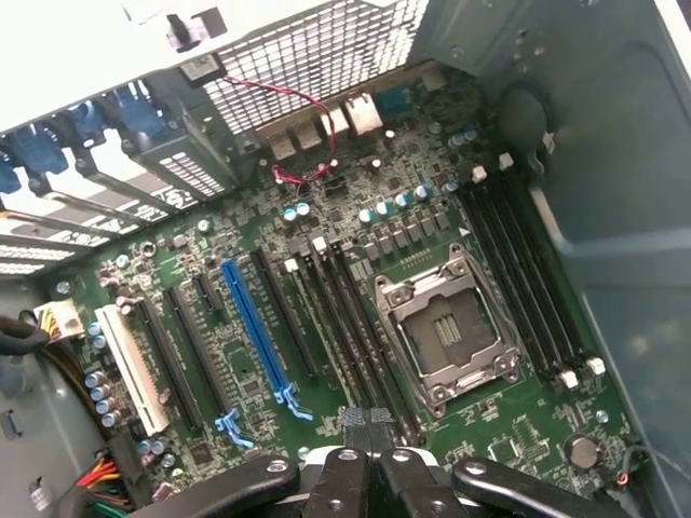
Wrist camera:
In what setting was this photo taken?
The photo shows the inside of an open metal computer case.
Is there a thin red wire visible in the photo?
Yes, a thin red wire curves near the upper middle of the photo.
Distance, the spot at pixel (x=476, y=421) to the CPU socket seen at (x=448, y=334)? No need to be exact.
About 6cm.
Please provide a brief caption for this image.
Robot gripper above a green computer motherboard
